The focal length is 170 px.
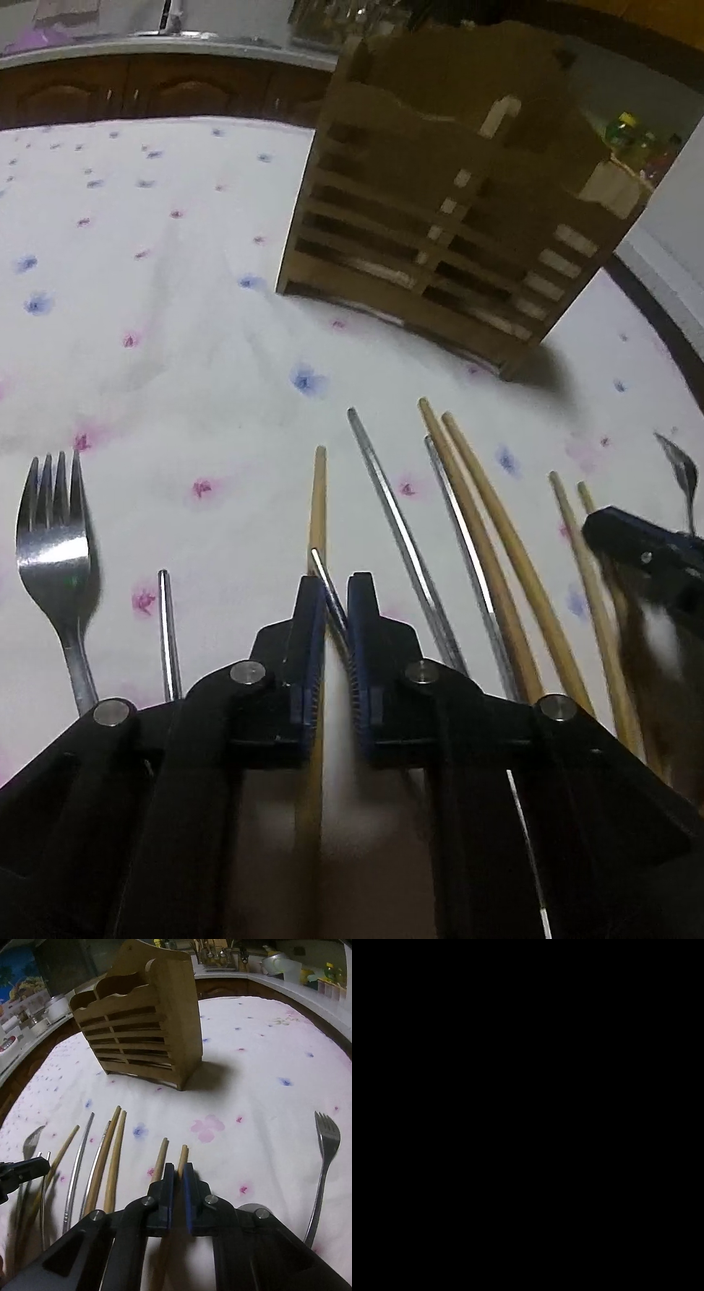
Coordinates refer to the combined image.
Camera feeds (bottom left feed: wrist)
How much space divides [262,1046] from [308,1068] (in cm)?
7.7

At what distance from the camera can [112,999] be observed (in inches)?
4.84

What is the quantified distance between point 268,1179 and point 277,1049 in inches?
7.57

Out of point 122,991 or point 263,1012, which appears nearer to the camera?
point 122,991

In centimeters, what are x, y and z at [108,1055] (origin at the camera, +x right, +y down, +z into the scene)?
(-9.0, -8.1, 20.1)

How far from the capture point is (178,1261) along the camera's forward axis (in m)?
0.082

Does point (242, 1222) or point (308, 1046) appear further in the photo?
point (308, 1046)

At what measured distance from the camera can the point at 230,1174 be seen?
11.6cm

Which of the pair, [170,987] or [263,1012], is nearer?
[170,987]

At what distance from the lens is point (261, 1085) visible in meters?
0.164

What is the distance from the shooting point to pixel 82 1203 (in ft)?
0.394

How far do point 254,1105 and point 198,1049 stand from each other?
0.094 m

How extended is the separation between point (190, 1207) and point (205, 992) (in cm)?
120.4

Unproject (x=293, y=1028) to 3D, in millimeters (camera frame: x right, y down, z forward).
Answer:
(229, -174, 235)

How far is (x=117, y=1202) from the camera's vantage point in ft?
0.385

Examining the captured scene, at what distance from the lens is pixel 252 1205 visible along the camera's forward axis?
97mm

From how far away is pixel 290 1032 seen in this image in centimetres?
22.7
